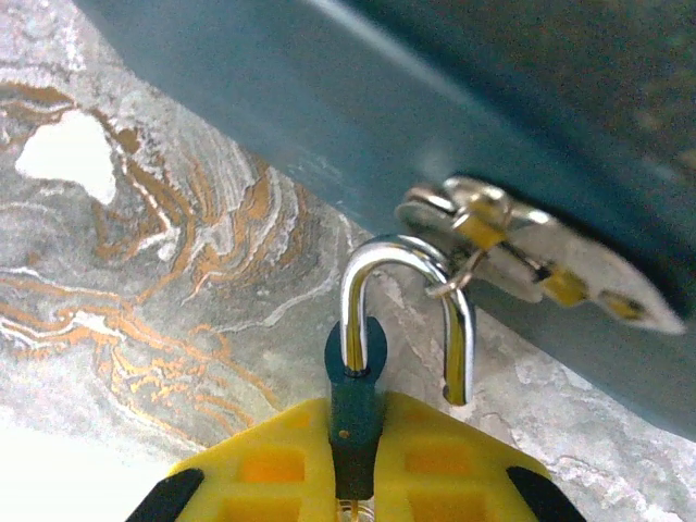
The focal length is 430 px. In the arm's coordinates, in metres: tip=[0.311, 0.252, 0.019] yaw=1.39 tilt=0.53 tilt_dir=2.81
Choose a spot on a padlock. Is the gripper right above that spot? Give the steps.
Padlock: at (353, 408)
Going straight down, the gripper lands at: (354, 422)
Gap right in the picture ≈ -0.001 m
Gap up in the picture ≈ 0.008 m
Picture right, in the arm's axes = (cos(yaw), sin(yaw)) = (cos(1.39), sin(1.39)) = (0.180, 0.984)
Picture up, in the arm's axes = (-sin(yaw), cos(yaw)) = (-0.984, 0.180)
Move = gap right × picture right + gap up × picture up = -0.001 × (0.180, 0.984) + 0.008 × (-0.984, 0.180) = (-0.008, 0.000) m
Goal = tip + move = (0.311, 0.252) + (-0.008, 0.000) = (0.303, 0.252) m
Length of the move = √((-0.008)² + 0.000²) = 0.008 m
Lined up (within 0.02 m)? 0.008 < 0.02, so yes
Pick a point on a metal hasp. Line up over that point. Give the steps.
Metal hasp: at (522, 256)
Going straight down, the gripper lands at: (354, 422)
Gap right in the picture ≈ 0.019 m
Gap up in the picture ≈ 0.033 m
Picture right, in the arm's axes = (cos(yaw), sin(yaw)) = (cos(1.39), sin(1.39)) = (0.180, 0.984)
Picture up, in the arm's axes = (-sin(yaw), cos(yaw)) = (-0.984, 0.180)
Move = gap right × picture right + gap up × picture up = 0.019 × (0.180, 0.984) + 0.033 × (-0.984, 0.180) = (-0.029, 0.025) m
Goal = tip + move = (0.311, 0.252) + (-0.029, 0.025) = (0.282, 0.277) m
Length of the move = √((-0.029)² + 0.025²) = 0.038 m
Lined up before the move (within 0.02 m)? 0.038 ≥ 0.02, so no
